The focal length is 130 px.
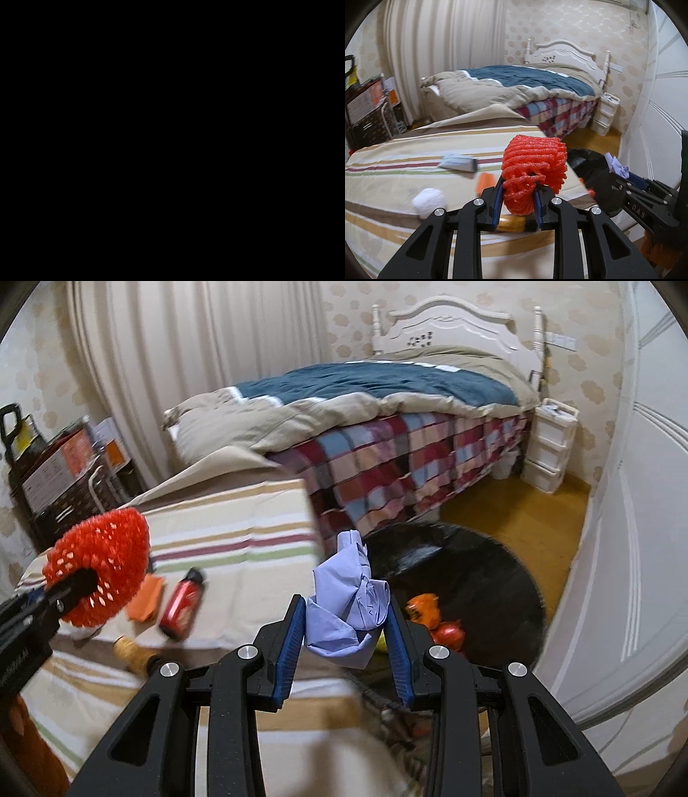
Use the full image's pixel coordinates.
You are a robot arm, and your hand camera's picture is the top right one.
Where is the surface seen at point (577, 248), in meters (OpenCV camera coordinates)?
(0.026, 0.046, 0.040)

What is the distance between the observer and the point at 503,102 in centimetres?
46.0

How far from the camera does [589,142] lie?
1462mm

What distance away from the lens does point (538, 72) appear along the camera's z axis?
1329mm

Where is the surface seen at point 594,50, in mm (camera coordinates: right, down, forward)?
(1184, -1437, 1378)

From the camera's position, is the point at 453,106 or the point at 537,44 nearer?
the point at 453,106

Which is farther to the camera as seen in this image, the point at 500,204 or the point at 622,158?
the point at 622,158

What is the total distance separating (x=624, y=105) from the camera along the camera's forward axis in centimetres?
144.7

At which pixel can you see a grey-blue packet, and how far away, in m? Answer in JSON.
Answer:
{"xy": [458, 164], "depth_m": 0.223}

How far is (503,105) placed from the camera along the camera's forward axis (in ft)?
1.256

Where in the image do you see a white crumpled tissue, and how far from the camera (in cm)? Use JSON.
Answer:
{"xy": [429, 203], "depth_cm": 14.7}

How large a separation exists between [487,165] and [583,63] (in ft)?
7.073

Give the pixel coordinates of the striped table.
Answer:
[399, 155]

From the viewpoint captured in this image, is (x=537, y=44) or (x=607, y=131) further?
(x=537, y=44)

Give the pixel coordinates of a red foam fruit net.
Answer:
[534,166]

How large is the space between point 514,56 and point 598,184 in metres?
2.719

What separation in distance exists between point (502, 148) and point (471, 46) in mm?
2093

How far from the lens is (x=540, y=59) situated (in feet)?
6.746

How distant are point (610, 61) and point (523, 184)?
87.45 inches

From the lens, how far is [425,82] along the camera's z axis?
0.942m

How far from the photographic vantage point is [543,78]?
1.059 m
